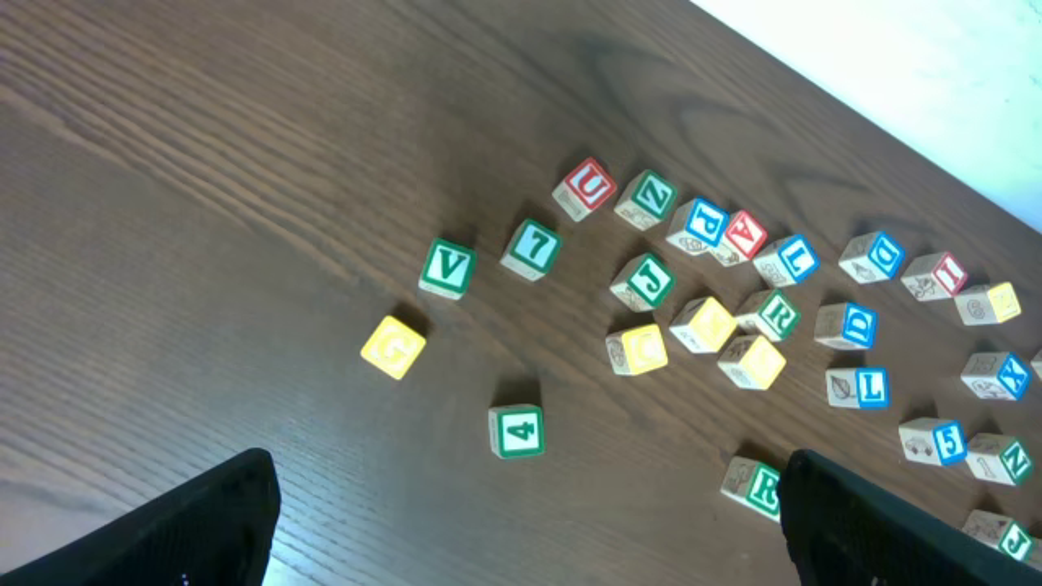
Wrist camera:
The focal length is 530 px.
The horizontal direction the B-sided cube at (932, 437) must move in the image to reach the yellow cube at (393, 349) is left.
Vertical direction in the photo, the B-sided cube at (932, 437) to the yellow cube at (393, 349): up.
